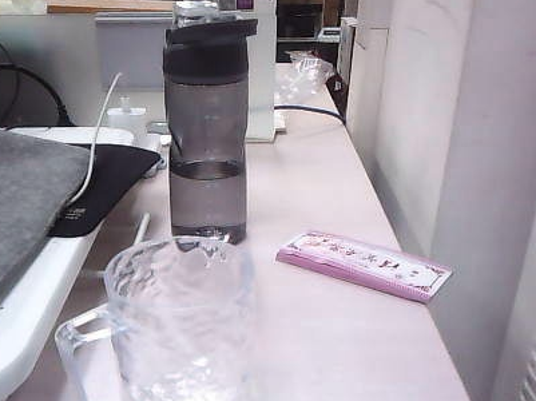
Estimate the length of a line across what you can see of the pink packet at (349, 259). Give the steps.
Physical size ~ 13.2 cm
Edge pixels: (289, 241), (441, 287)
Size in the image = sqrt((441 - 289)**2 + (287 - 241)**2) = 159 px
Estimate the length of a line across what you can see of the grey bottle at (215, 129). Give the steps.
Physical size ~ 6.4 cm
Edge pixels: (168, 128), (244, 131)
Size in the image = sqrt((244 - 168)**2 + (131 - 128)**2) = 76 px
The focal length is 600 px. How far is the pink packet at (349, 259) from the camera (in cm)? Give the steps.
Depth = focal length * physical size / size in the image = 600 * 13.2 / 159 = 49.8 cm
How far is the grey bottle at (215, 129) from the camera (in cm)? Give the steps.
Depth = focal length * physical size / size in the image = 600 * 6.4 / 76 = 50.5 cm
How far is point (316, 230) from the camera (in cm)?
57.4
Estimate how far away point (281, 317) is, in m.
0.44
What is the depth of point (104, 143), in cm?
64.3
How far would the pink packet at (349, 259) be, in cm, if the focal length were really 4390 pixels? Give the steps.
Depth = focal length * physical size / size in the image = 4390 * 13.2 / 159 = 364.5 cm
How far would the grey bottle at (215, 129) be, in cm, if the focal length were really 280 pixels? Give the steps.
Depth = focal length * physical size / size in the image = 280 * 6.4 / 76 = 23.6 cm
